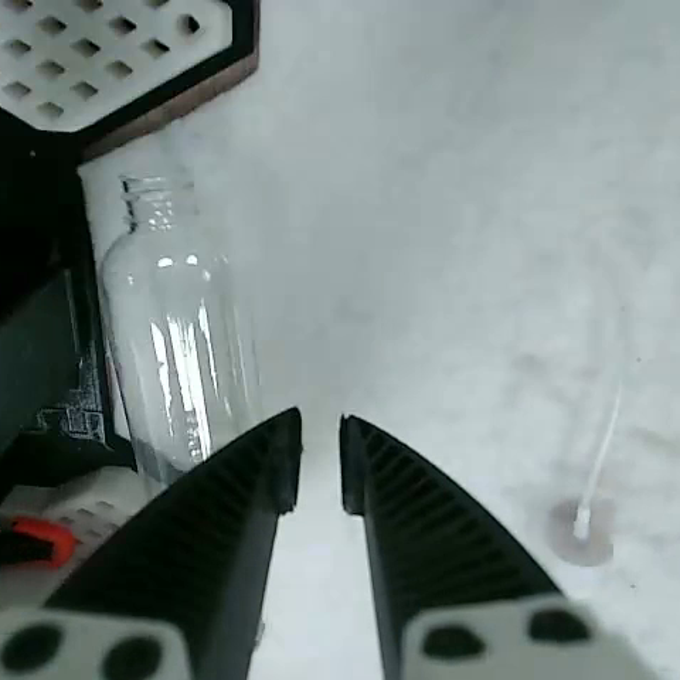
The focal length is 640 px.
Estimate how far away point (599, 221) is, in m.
0.192
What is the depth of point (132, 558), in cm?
9.2
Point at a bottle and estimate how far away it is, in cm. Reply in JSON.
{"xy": [180, 343], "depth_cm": 22.4}
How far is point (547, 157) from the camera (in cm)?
18.4
